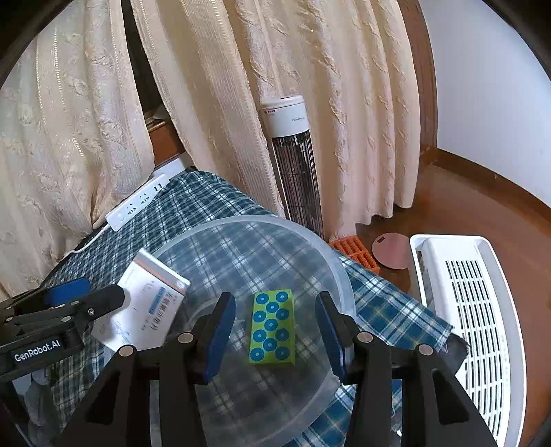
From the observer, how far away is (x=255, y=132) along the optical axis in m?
0.445

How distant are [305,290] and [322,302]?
0.248 feet

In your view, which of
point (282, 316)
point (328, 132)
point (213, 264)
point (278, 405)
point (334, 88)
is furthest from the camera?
point (328, 132)

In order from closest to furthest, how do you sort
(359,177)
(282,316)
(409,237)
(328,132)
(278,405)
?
(278,405) < (282,316) < (328,132) < (359,177) < (409,237)

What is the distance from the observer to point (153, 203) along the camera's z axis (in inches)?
17.19

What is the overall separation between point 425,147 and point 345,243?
57.41 inches

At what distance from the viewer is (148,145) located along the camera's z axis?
37.9cm

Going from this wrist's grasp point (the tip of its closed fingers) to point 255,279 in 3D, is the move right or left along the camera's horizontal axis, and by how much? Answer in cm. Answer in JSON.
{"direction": "left", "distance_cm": 2.2}

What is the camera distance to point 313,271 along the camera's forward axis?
0.618ft

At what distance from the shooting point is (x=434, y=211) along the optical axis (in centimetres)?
119.9

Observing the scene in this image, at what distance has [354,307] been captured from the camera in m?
0.123

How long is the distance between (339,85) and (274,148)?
337 millimetres

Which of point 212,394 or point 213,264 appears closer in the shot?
point 212,394

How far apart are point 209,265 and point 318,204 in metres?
0.557

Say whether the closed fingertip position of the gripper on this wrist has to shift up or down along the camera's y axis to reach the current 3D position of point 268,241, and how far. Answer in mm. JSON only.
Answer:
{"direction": "up", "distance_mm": 37}

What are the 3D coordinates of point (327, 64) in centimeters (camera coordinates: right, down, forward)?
(16.0, -56.4, 48.2)

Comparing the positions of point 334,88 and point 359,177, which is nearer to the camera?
point 334,88

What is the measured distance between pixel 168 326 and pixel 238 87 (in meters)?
0.457

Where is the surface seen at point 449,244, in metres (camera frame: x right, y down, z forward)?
(0.329, 0.003, 0.308)

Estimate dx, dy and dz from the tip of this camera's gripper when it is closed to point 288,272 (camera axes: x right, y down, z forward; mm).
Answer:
(9, -8, 69)

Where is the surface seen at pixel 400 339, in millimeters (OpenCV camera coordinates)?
(87, 68, 120)

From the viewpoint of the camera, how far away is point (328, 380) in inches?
3.72

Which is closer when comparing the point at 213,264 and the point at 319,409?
the point at 319,409

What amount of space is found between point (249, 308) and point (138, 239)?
0.275 m

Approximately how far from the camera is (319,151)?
29.09 inches

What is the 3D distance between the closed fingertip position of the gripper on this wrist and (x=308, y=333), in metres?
0.045

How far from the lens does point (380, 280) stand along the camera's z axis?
0.166 m
